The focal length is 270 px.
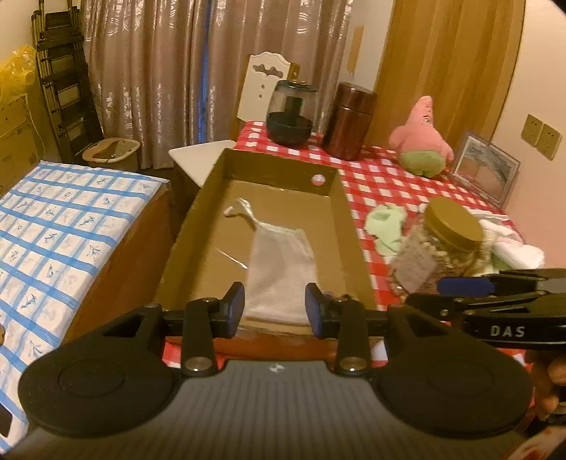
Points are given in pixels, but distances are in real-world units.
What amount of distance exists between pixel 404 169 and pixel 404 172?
1.8cm

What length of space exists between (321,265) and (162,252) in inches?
35.65

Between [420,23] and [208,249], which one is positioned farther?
[420,23]

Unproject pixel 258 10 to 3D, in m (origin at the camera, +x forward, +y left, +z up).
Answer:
(1.161, 0.105, 1.247)

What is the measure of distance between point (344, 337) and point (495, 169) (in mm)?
882

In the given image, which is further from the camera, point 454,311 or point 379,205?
point 379,205

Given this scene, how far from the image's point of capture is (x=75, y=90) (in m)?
1.39

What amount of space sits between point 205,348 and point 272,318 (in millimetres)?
228

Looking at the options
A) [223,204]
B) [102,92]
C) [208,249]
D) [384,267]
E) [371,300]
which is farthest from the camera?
[102,92]

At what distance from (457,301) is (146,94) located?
200.4 cm

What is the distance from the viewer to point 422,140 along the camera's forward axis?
2.055ft

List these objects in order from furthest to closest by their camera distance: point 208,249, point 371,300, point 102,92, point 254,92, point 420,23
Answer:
1. point 102,92
2. point 254,92
3. point 420,23
4. point 208,249
5. point 371,300

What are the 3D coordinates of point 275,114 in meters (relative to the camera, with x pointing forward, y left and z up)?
(0.649, 0.003, 0.286)

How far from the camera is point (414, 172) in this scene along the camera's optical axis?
26.74 inches

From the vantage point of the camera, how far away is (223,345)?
23.0 centimetres

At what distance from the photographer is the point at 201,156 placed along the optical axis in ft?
4.15

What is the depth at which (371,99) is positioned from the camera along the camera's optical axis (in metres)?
0.59

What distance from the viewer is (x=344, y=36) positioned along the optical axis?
1209mm

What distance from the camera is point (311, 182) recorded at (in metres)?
0.50

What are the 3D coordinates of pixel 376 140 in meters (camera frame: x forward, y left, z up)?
(0.790, -0.325, 0.275)

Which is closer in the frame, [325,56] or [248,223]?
[248,223]

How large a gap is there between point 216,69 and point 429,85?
1269 mm

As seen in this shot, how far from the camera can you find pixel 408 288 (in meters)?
0.33
